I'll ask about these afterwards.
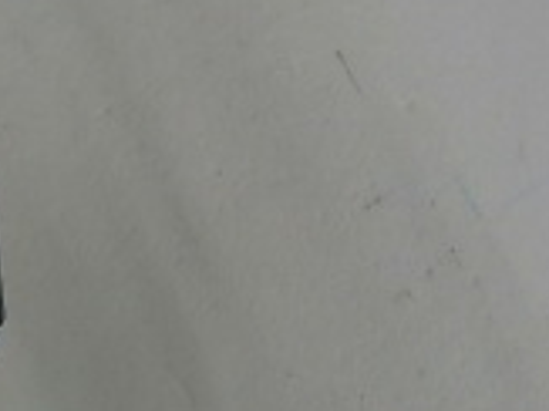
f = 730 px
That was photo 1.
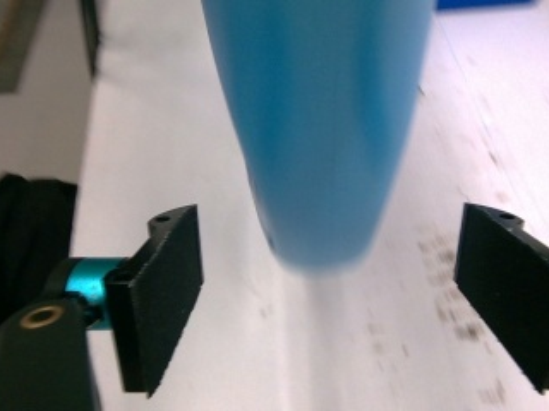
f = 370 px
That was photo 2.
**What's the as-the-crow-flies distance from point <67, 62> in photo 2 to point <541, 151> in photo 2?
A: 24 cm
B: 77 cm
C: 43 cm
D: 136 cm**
D

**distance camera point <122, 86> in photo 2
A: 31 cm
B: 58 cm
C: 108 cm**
A

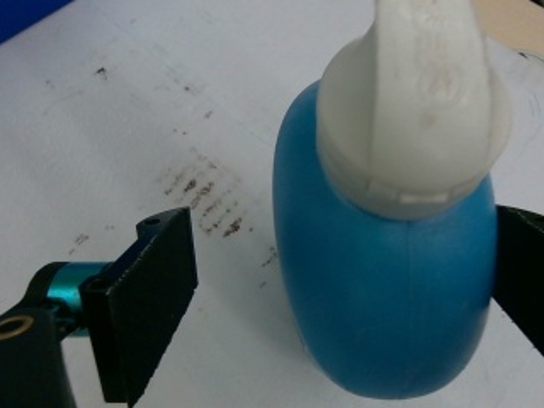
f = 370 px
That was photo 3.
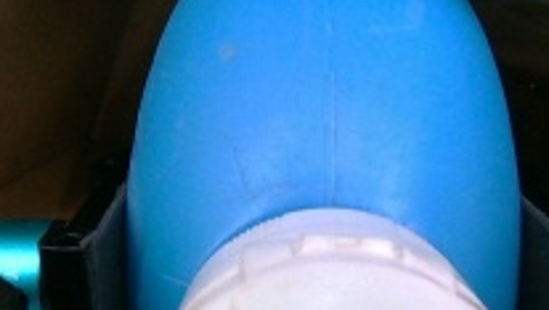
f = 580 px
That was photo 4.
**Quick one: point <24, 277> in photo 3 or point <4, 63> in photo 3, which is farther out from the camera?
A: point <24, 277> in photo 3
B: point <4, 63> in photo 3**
B

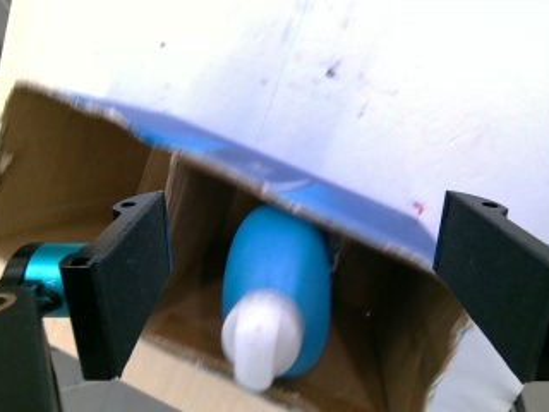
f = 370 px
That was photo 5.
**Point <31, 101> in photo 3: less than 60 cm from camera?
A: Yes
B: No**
A

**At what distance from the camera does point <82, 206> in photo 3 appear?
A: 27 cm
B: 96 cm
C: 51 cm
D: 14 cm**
A

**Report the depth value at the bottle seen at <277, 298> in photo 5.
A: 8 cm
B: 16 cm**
B

